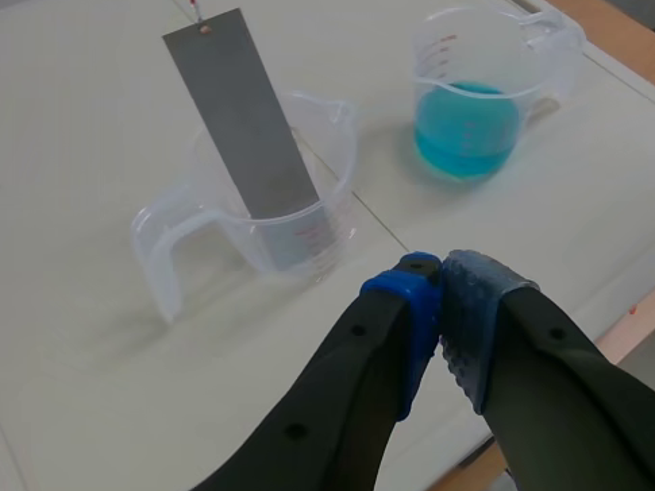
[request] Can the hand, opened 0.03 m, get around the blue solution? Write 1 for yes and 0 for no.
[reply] 0
